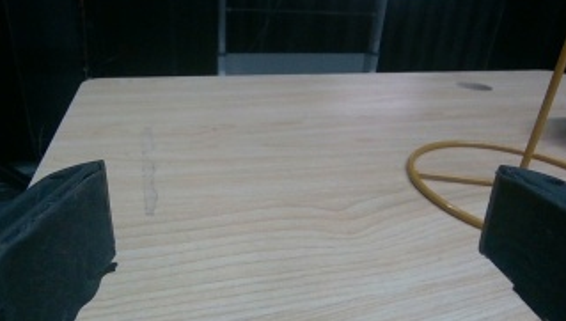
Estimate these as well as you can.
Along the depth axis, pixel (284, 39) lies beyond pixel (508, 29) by 0.37 metres.
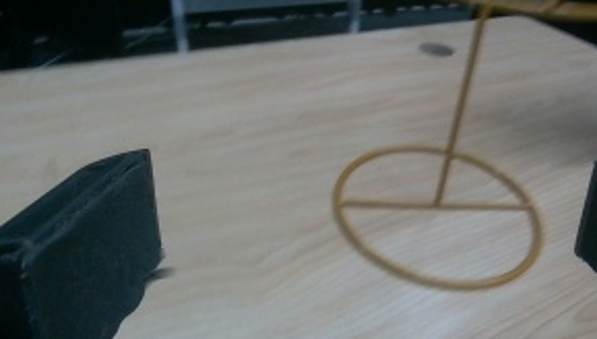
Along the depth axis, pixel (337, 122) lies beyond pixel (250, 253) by 0.14 metres.
